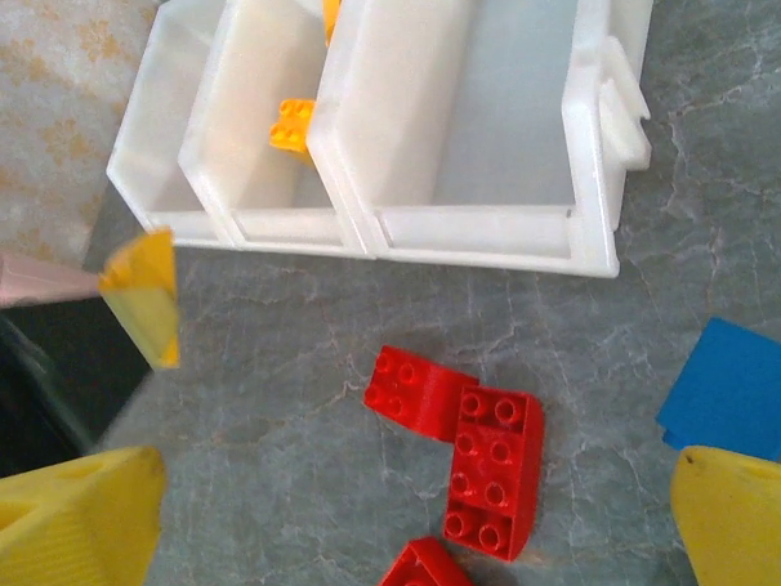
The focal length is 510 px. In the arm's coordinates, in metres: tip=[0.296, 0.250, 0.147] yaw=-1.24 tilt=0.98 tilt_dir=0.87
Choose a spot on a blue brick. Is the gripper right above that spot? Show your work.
Blue brick: at (741, 392)
Where the gripper would land: (626, 464)
Error right in the picture ≈ 0.045 m
Error up in the picture ≈ 0.020 m
Picture right, in the arm's axes = (cos(yaw), sin(yaw)) = (cos(-1.24), sin(-1.24)) = (0.325, -0.946)
Picture up, in the arm's axes = (-sin(yaw), cos(yaw)) = (0.946, 0.325)
Move = error right × picture right + error up × picture up = 0.045 × (0.325, -0.946) + 0.020 × (0.946, 0.325) = (0.034, -0.036) m
New position = tip + move = (0.296, 0.250) + (0.034, -0.036) = (0.330, 0.214) m
Distance to move = √(0.034² + (-0.036)²) = 0.050 m
Lined up (within 0.02 m)? 0.050 ≥ 0.02, so no
